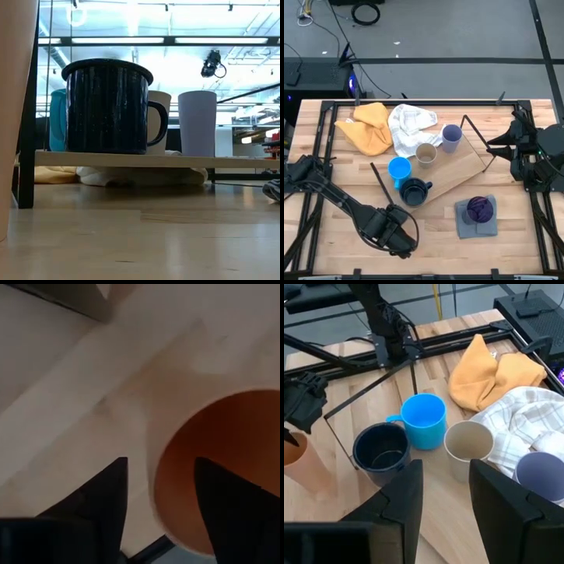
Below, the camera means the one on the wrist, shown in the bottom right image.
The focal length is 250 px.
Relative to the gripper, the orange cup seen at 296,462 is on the left.
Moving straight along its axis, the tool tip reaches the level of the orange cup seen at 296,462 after 295 mm.
